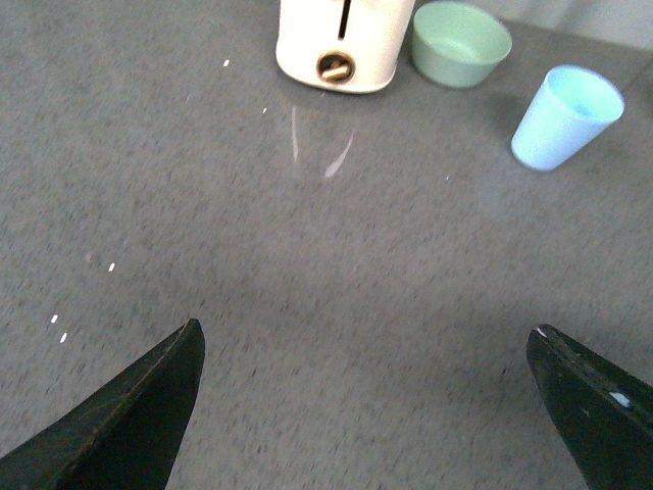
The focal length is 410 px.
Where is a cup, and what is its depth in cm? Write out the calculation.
Location: (565, 116)
Opposite edges: (539, 89), (584, 146)
Size in pixels = √((584 - 539)² + (146 - 89)²) = 73 px
Actual size ≈ 7.0 cm
Depth = focal length · actual size / size in pixels = 410 · 7.0 / 73 = 39.3 cm
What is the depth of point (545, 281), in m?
0.366
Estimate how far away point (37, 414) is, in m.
0.253
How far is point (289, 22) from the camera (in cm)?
38.1
